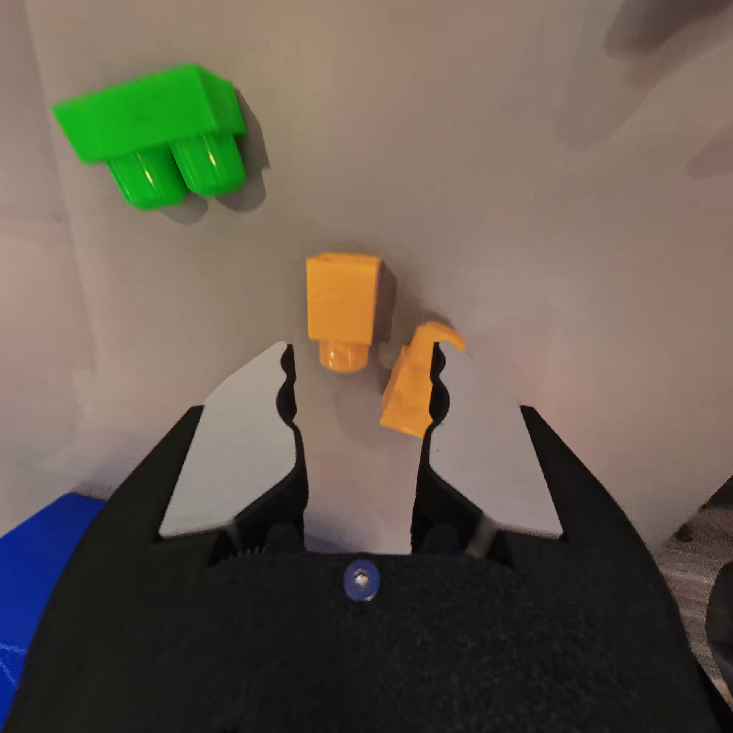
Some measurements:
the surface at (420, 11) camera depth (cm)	12
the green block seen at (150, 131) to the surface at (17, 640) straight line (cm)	28
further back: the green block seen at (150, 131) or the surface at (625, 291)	surface at (625, 291)
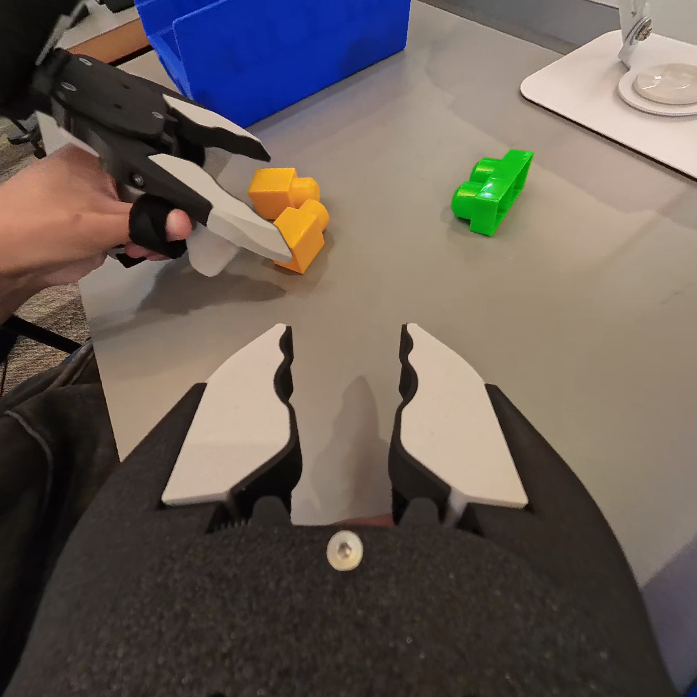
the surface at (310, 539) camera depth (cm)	5
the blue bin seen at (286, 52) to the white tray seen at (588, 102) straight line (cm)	32
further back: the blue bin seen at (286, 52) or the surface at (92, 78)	blue bin seen at (286, 52)
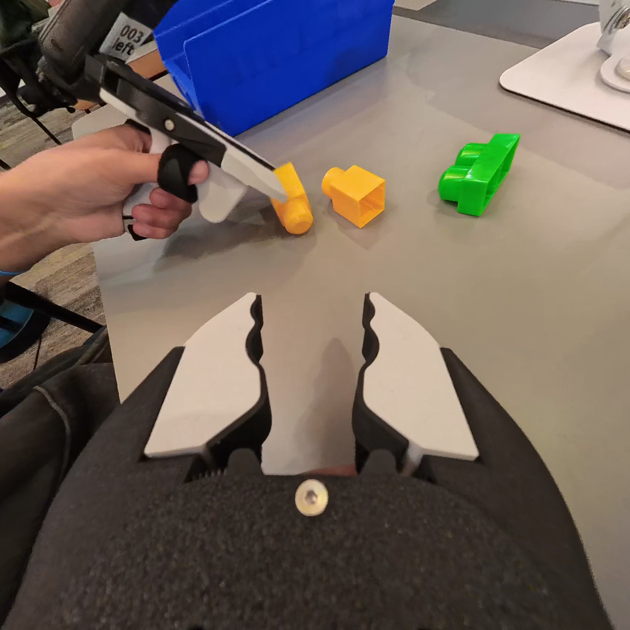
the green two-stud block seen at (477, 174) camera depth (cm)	20
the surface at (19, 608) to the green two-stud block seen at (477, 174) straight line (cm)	28
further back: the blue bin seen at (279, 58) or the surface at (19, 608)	blue bin seen at (279, 58)
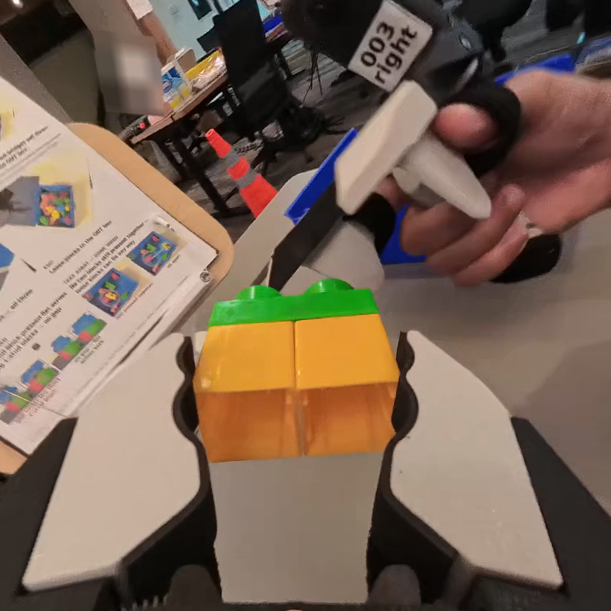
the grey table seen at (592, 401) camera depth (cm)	28
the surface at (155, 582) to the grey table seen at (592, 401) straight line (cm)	32
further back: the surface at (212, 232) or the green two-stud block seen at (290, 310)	surface at (212, 232)
